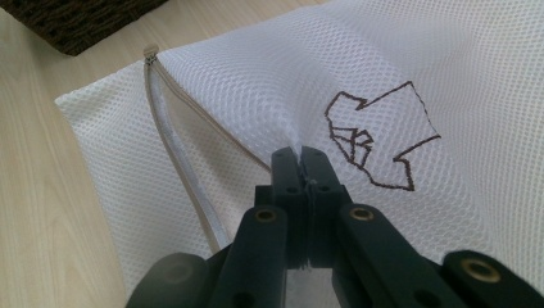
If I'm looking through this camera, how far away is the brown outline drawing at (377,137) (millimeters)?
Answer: 173 millimeters
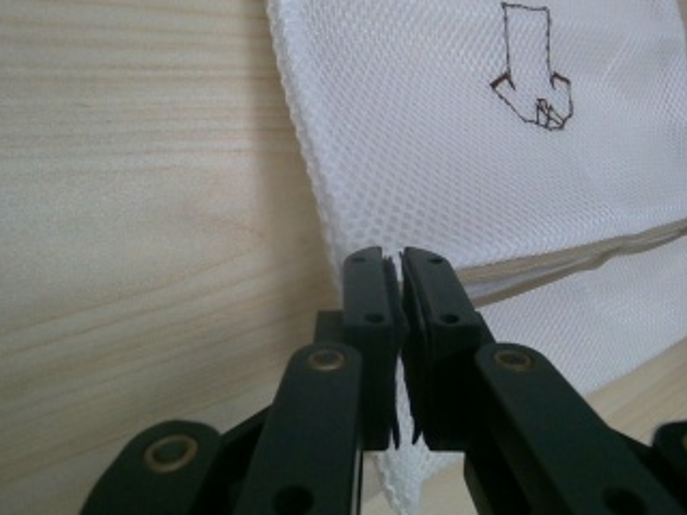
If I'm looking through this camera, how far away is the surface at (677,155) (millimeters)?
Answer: 290 millimeters
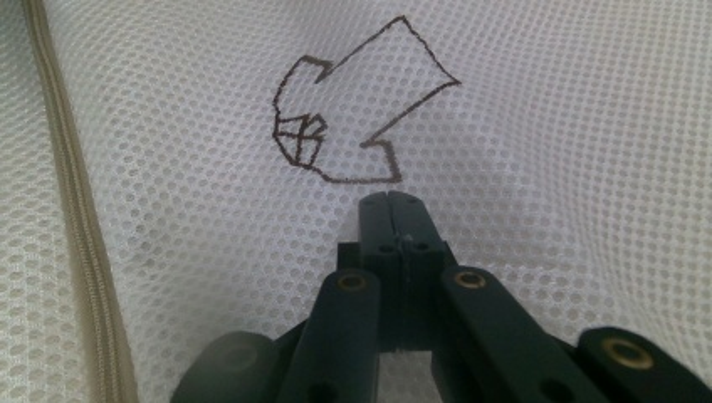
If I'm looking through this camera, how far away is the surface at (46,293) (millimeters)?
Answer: 102 millimeters
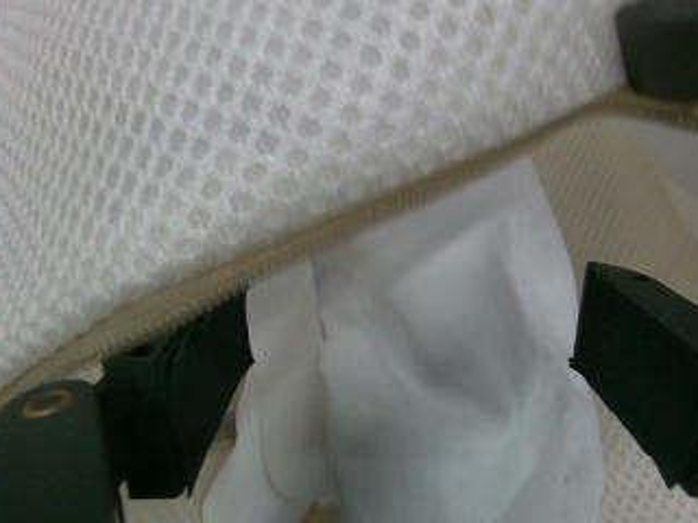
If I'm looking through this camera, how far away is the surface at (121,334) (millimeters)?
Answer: 78 millimeters
